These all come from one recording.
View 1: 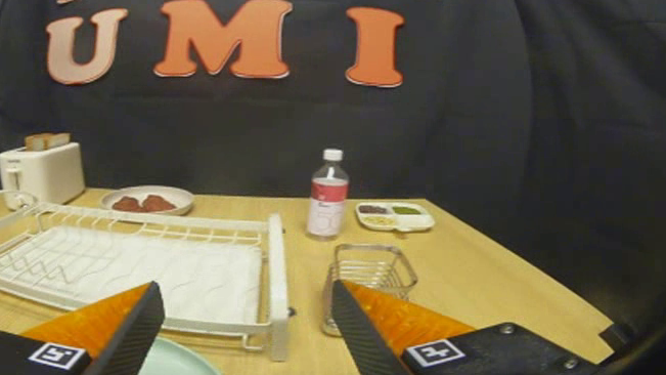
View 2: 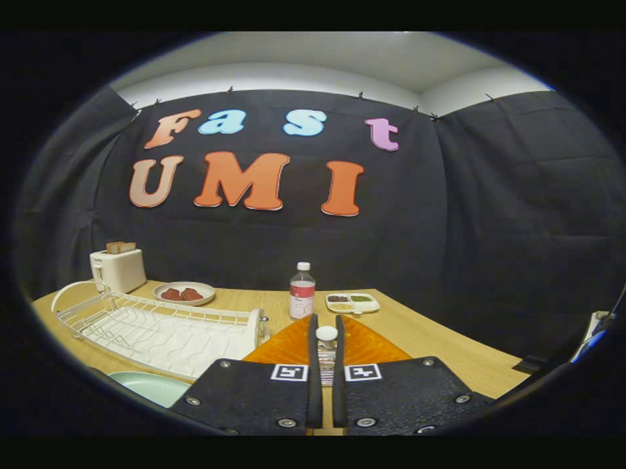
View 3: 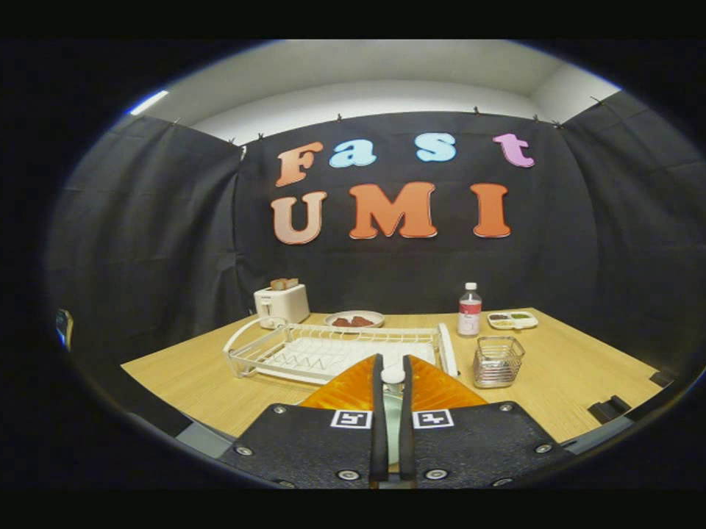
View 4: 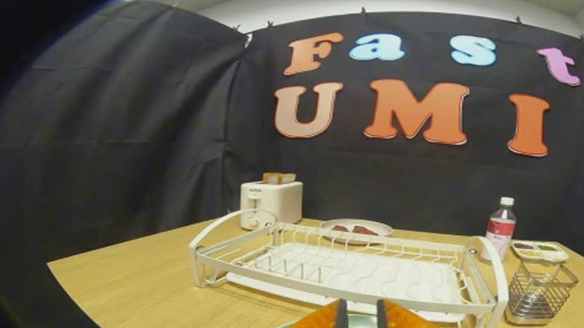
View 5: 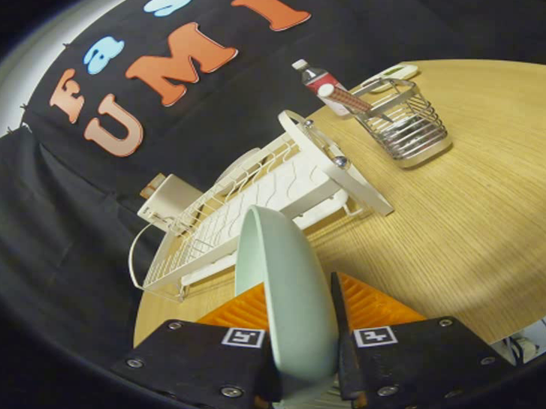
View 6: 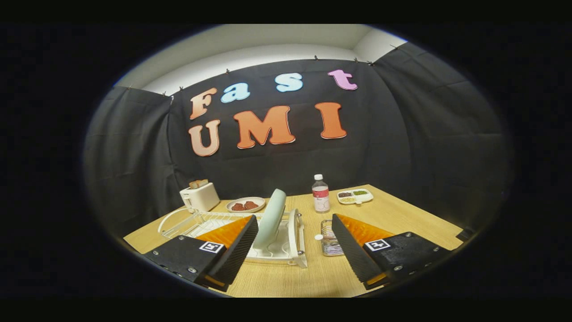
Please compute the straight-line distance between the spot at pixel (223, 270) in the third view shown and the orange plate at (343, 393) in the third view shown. ~112.6 cm.
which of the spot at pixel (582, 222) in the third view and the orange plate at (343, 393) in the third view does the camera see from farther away The spot at pixel (582, 222) in the third view.
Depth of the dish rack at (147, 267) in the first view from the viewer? ~37.6 cm.
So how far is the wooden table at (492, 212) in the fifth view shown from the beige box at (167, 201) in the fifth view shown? ~69.9 cm.
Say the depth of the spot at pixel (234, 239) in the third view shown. ~106.2 cm.
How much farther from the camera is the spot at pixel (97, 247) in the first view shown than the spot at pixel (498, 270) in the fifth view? 29.6 cm.
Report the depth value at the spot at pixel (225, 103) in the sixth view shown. ~74.9 cm.
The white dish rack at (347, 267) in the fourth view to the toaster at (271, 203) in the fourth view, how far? ~30.7 cm.
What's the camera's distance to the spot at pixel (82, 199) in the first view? ~60.5 cm.
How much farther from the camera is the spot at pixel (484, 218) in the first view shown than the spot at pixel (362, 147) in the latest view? 20.3 cm.
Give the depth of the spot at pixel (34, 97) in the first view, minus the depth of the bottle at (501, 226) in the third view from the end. 19.8 cm.
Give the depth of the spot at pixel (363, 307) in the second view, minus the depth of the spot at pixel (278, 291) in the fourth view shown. 21.7 cm.
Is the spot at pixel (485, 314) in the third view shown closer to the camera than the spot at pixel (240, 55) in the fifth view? No.
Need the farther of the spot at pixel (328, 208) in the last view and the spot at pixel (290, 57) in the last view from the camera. The spot at pixel (290, 57) in the last view.
